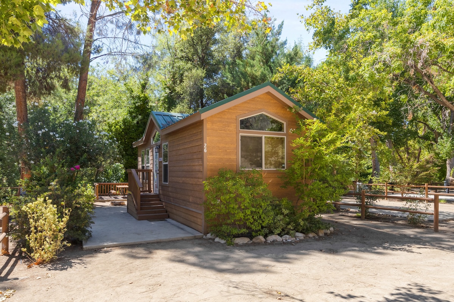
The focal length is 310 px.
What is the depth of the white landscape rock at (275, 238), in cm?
717.6
